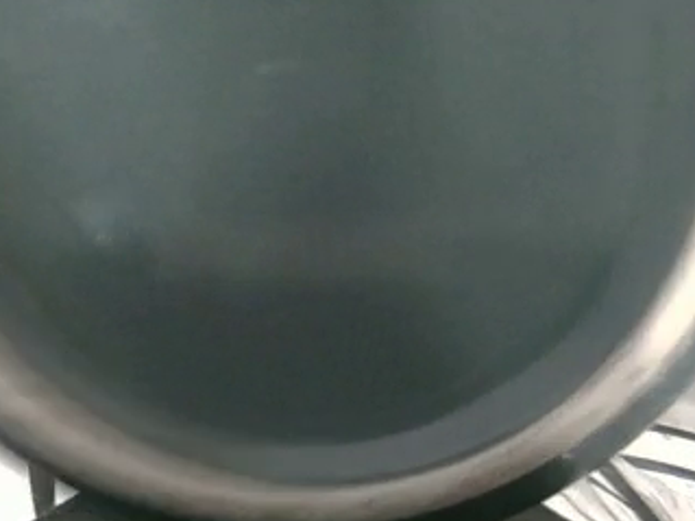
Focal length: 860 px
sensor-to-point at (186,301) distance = 2.6 inches
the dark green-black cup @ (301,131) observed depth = 2.5 inches
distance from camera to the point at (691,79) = 2.5 inches
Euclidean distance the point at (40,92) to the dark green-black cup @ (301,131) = 0.8 inches
